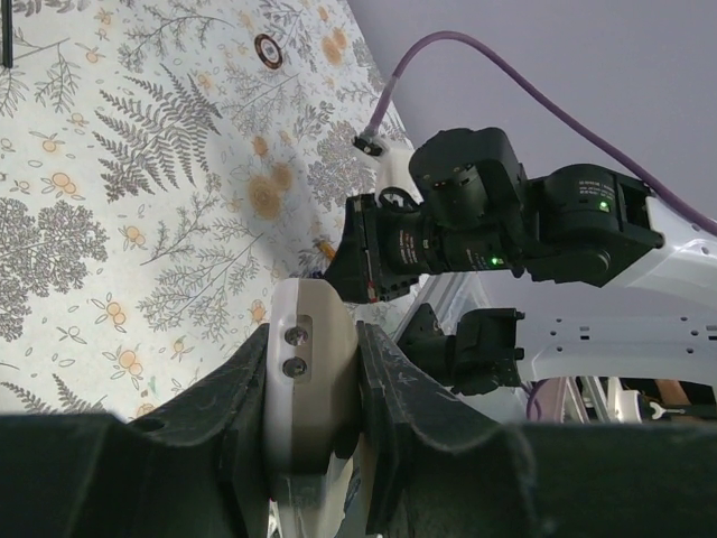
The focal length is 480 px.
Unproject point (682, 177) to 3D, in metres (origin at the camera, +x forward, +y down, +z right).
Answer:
(0.682, -0.125, 0.443)

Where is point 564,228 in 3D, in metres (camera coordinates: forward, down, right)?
(0.341, -0.028, 0.141)

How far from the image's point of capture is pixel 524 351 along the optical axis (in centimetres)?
50.5

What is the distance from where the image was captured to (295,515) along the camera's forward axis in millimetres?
107

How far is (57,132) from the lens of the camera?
324 mm

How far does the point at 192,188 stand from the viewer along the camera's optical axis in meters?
0.409

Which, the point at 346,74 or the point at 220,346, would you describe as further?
the point at 346,74

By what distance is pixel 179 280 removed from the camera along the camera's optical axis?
0.380 metres

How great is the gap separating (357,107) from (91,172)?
41.3 centimetres

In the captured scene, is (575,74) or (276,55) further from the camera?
(575,74)

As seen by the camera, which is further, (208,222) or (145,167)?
(208,222)

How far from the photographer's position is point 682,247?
0.348m

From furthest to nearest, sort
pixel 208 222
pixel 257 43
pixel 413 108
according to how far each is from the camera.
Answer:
pixel 413 108 > pixel 257 43 > pixel 208 222

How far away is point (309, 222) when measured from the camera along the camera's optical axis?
20.84 inches

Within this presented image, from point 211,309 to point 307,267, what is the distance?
137 millimetres

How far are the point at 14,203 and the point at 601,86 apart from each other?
2.273 ft

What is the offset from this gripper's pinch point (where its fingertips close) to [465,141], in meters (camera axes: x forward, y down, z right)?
(0.195, -0.109, 0.086)

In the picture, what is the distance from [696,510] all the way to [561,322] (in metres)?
0.517

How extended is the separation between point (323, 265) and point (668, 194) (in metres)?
0.319

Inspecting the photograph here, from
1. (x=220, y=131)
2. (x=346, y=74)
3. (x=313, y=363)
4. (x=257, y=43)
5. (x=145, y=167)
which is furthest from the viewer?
(x=346, y=74)

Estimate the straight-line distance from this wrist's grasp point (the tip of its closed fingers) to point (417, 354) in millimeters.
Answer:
454

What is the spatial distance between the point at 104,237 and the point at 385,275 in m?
0.231

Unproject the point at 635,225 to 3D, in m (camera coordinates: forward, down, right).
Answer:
(0.343, -0.030, 0.192)

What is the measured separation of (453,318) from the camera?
0.764 metres

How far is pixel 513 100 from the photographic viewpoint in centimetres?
71.8

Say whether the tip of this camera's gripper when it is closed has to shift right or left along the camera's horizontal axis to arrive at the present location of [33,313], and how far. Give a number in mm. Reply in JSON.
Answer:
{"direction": "left", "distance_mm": 193}

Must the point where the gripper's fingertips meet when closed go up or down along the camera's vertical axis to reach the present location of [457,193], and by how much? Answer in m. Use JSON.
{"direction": "up", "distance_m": 0.074}
